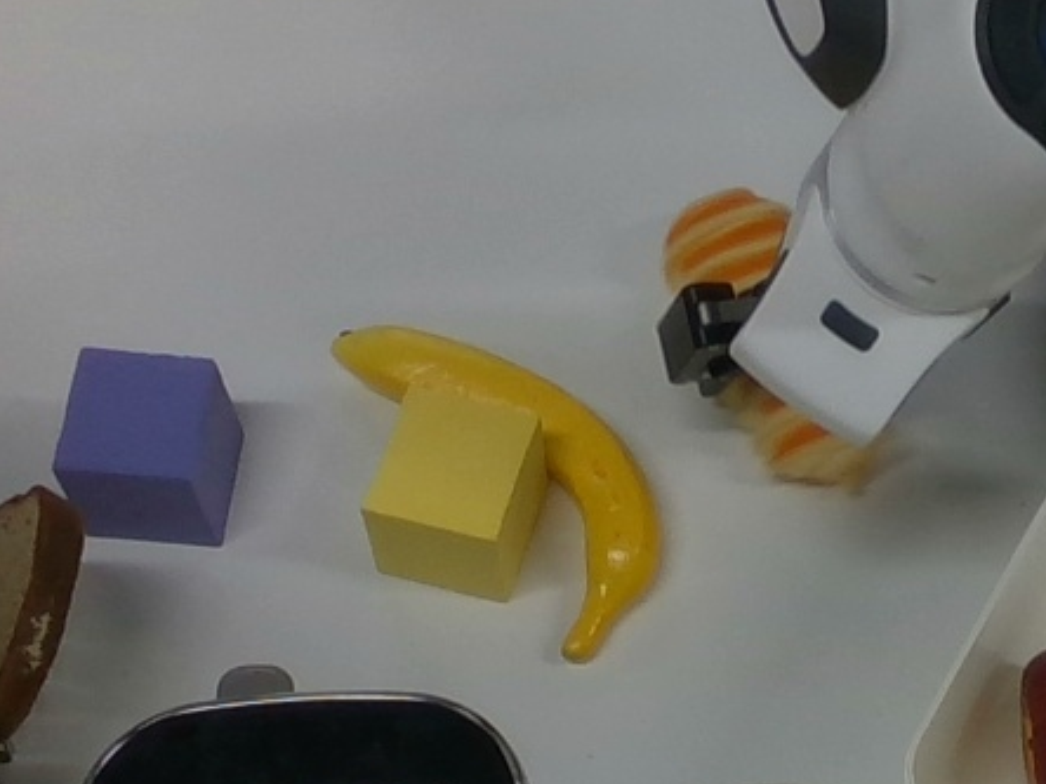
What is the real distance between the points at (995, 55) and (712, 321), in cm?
24.8
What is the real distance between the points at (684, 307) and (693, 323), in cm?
1.1
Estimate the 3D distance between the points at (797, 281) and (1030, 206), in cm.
12.0
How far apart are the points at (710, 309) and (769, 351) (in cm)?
10.4
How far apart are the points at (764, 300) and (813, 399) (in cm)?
4.0
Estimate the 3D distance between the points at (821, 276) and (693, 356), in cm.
12.9
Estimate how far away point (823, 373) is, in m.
0.761
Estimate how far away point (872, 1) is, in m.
0.672
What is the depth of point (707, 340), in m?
0.855
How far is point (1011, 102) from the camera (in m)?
0.632
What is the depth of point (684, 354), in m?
0.879
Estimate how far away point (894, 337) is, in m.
0.761
